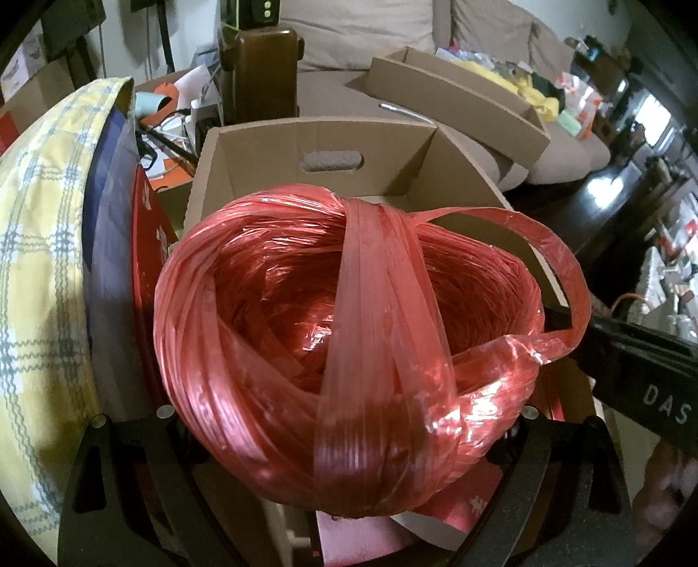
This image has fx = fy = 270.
What's the as-the-crow-flies distance from the open cardboard box at (x=319, y=127) to the surface at (x=570, y=237)?
Straight-line distance, the open cardboard box at (x=319, y=127) to the surface at (x=570, y=237): 1.359 m.

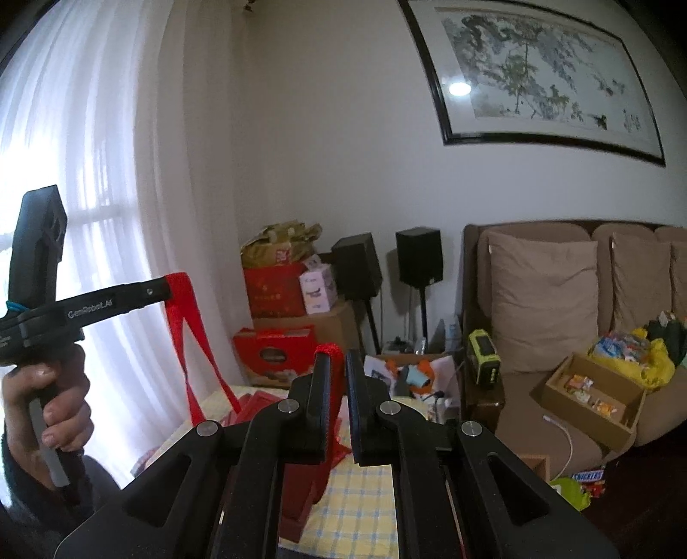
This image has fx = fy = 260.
What's the as-the-crow-flies distance from the brown sofa at (x=536, y=387) to the surface at (x=182, y=290)?
Straight-line distance, the brown sofa at (x=536, y=387) to the surface at (x=182, y=290): 1.004 m.

